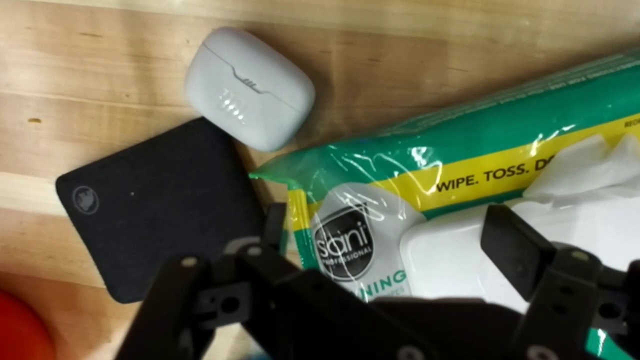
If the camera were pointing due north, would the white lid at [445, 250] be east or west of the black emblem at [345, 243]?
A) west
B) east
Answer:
B
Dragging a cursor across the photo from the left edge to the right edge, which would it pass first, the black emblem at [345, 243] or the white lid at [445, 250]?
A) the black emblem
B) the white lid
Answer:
A
